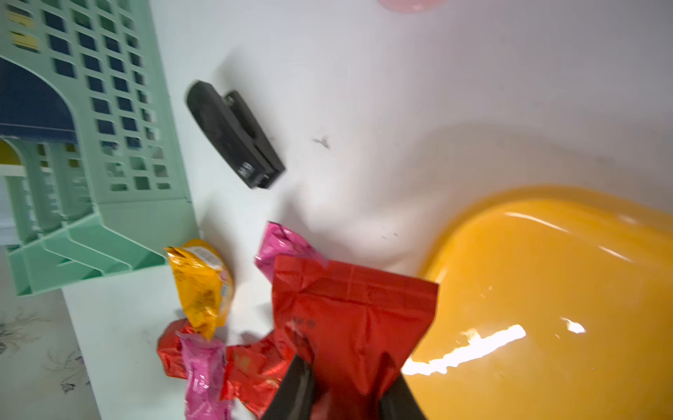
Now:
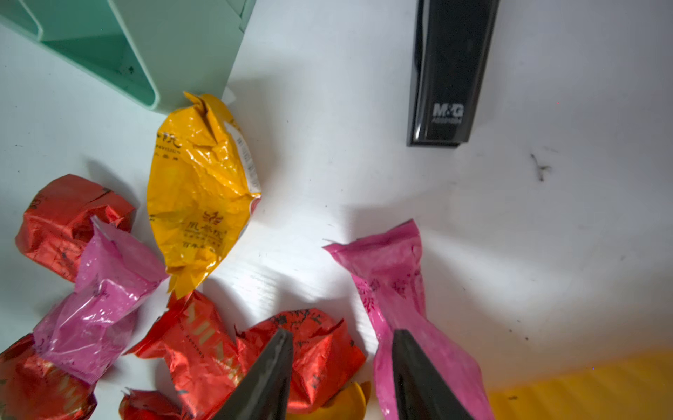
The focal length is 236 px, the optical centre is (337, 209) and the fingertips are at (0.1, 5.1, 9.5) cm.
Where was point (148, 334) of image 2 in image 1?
[223, 382]
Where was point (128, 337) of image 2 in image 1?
[216, 388]
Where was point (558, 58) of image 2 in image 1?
[292, 92]
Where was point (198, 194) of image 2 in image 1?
[198, 287]
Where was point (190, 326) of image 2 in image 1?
[237, 363]
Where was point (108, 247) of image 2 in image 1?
[187, 343]
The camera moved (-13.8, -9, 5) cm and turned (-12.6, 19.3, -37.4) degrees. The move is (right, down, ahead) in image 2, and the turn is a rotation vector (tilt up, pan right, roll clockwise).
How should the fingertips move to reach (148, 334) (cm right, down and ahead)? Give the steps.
Same point in image 1: (223, 382)
Lens distortion: small
Corrected for the turn = (223, 382) rotated by (12.6, -19.3, 37.4) degrees = (31, 208)
Shift in y = 208 − 334 = -126 px
Pixels from centre = 208 − 209 = -1 px
Depth = (focal length × move down − pixels from centre × move ahead) / shift = (236 × (-9) − (-1) × 5) / (-126) = (-2124 − (-5)) / (-126) = -2119 / (-126) = 16.8 cm
Right of the camera ≈ -13.5 cm
Down from the camera ≈ 8.3 cm
Offset = (right, down, depth) − fingertips = (-13.5, 8.3, 16.8) − (0.1, 5.1, 9.5) = (-13.6, 3.2, 7.3) cm
Between the fingers? no
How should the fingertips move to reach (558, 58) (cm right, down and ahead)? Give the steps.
Same point in image 1: (292, 92)
Lens distortion: small
Corrected for the turn = (292, 92) rotated by (12.6, -19.3, 37.4) degrees = (317, -24)
Shift in x = 317 − 558 = -241 px
Pixels from centre = 317 − 337 = -20 px
Depth = (focal length × move right − pixels from centre × move ahead) / shift = (236 × (-13.8) − (-20) × 5) / (-241) = (-3256.8 − (-100)) / (-241) = -3156.8 / (-241) = 13.1 cm
Right of the camera ≈ 12.3 cm
Down from the camera ≈ -7.9 cm
Offset = (right, down, depth) − fingertips = (12.3, -7.9, 13.1) − (0.1, 5.1, 9.5) = (12.2, -13.0, 3.6) cm
Between the fingers? no
